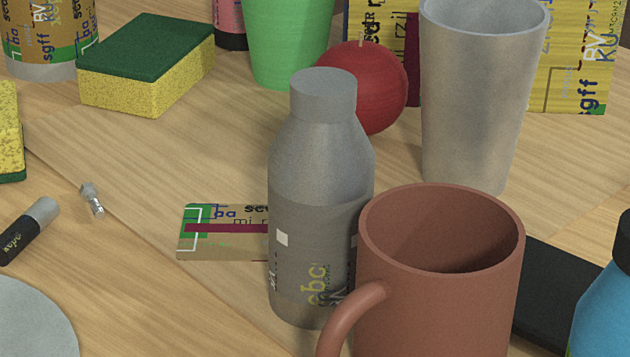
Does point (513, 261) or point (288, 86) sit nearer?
point (513, 261)

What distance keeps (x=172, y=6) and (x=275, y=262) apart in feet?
1.372

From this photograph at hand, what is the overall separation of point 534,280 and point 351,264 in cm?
10.4

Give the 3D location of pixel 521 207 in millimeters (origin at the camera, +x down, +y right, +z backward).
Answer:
(17, 121, -564)

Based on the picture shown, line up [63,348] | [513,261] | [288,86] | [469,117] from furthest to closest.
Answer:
1. [288,86]
2. [469,117]
3. [63,348]
4. [513,261]

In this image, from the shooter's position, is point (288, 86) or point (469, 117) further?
point (288, 86)

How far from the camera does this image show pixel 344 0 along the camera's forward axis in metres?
0.728

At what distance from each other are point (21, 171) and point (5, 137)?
0.084 feet

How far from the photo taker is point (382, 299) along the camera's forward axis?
39.1cm

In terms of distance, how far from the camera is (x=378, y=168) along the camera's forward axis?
0.598m

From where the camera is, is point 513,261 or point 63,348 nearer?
point 513,261

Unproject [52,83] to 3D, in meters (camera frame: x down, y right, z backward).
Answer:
(-0.069, -0.189, -0.695)

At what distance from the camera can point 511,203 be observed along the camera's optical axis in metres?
0.568

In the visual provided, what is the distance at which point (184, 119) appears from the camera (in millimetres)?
648

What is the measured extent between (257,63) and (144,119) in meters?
0.092

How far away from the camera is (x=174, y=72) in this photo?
655 mm

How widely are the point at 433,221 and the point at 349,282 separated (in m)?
0.050

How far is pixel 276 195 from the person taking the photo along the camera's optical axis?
17.32 inches

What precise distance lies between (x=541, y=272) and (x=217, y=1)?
34.9 centimetres

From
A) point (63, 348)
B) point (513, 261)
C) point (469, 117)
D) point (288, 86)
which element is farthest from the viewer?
point (288, 86)

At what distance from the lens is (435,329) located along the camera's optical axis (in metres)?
0.396

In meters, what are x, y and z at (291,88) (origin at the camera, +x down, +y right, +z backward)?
(-0.040, -0.010, -0.421)

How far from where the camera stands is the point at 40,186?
57.9 cm
